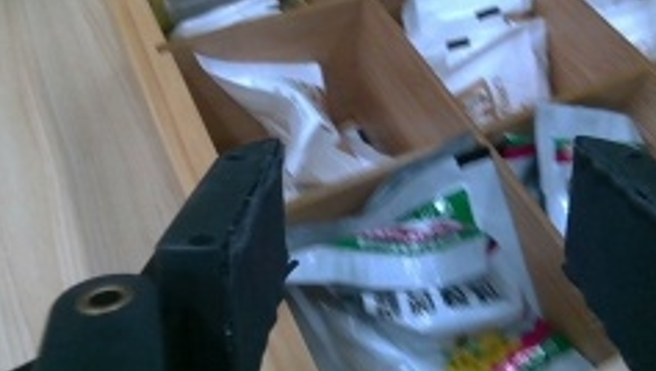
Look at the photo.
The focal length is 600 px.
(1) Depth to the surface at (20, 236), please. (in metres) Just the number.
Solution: 0.235
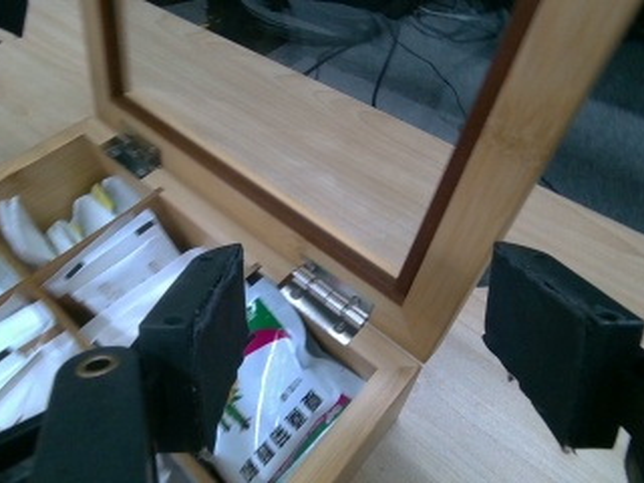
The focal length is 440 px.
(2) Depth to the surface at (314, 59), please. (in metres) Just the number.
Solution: 1.562
